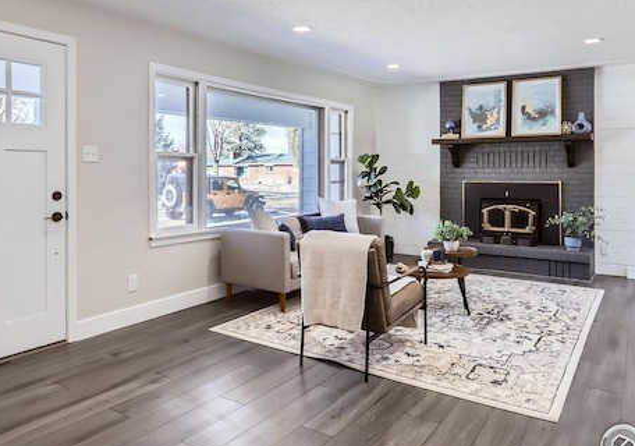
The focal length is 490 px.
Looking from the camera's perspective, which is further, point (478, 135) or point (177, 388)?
point (478, 135)

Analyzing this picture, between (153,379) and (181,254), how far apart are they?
1.62 meters

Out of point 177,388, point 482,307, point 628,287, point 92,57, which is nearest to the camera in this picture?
point 177,388

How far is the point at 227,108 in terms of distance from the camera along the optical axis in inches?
195

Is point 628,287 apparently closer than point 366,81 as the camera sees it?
Yes

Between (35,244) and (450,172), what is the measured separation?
5206 millimetres

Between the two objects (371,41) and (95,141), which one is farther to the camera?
(371,41)

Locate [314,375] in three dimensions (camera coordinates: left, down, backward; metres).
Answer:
(0.02, 0.92, -3.03)

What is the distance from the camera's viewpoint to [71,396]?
9.10 ft

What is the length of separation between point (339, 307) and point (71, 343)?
2000 mm

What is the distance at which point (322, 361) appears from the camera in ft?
10.6

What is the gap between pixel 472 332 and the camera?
3731 millimetres

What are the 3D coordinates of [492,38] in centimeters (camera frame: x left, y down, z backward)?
(-164, -174, -454)

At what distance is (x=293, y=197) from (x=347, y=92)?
1736 millimetres

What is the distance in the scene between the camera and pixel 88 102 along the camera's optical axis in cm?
365

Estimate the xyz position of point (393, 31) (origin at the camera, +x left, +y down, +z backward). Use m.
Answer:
(-0.68, -1.72, -4.33)

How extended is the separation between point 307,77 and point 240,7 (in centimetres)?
221

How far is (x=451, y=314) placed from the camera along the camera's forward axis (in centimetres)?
419

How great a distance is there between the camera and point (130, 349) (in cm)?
349

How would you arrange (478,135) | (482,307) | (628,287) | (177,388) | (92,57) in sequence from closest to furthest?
(177,388) < (92,57) < (482,307) < (628,287) < (478,135)

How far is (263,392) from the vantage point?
2.81 m

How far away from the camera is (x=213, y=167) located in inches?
192

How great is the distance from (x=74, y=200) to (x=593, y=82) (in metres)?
5.72
